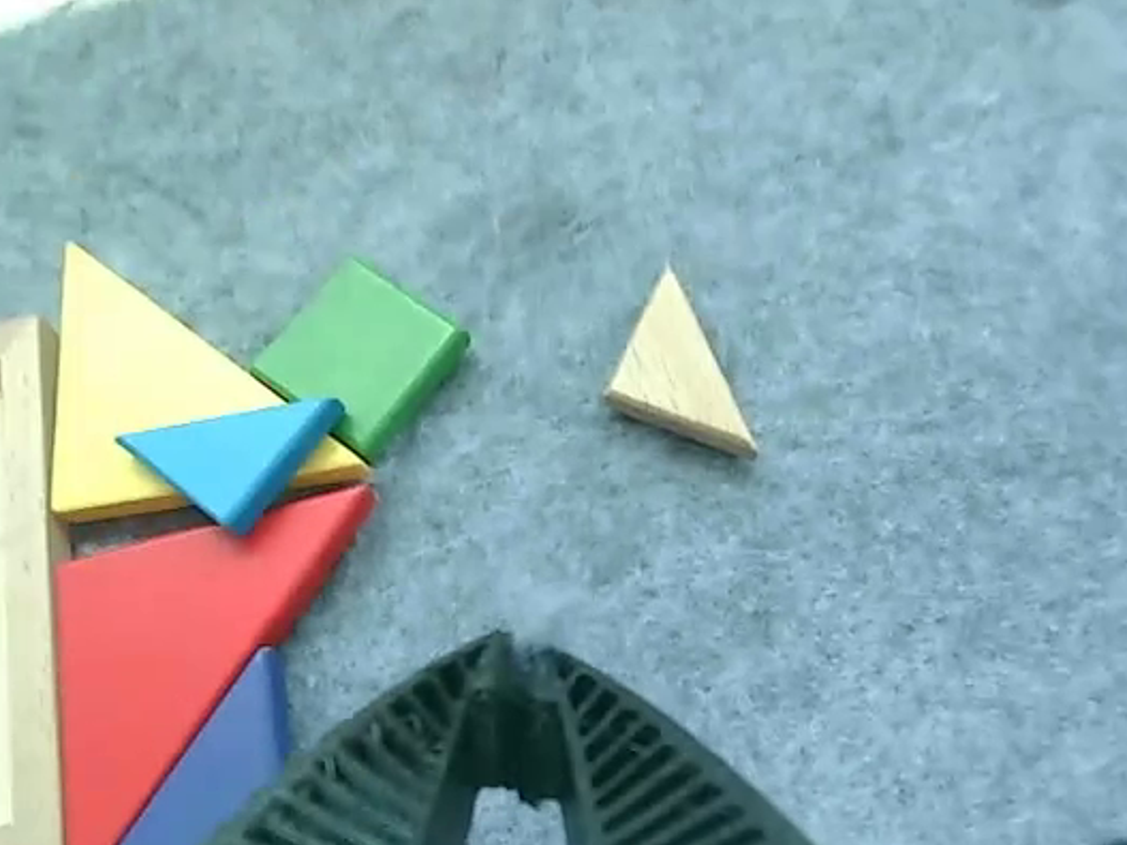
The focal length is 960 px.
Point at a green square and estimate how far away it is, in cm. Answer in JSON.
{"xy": [366, 345], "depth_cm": 21.2}
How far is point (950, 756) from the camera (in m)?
0.183
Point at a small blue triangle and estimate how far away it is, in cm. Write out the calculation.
Pixel: (232, 463)
Opposite edges: (229, 416), (251, 527)
Apparent span = sqrt((251 - 229)^2 + (527 - 416)^2) = 113 px
True span ≈ 2.4 cm
Distance = focal length * true span / apparent span = 960 * 2.4 / 113 = 20.4 cm
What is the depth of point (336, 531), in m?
0.198
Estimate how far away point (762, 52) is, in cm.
24.0
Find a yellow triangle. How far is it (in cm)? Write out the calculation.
Pixel: (137, 371)
Opposite edges: (52, 483), (177, 320)
Apparent span = sqrt((177 - 52)^2 + (483 - 320)^2) = 205 px
True span ≈ 4.4 cm
Distance = focal length * true span / apparent span = 960 * 4.4 / 205 = 20.6 cm
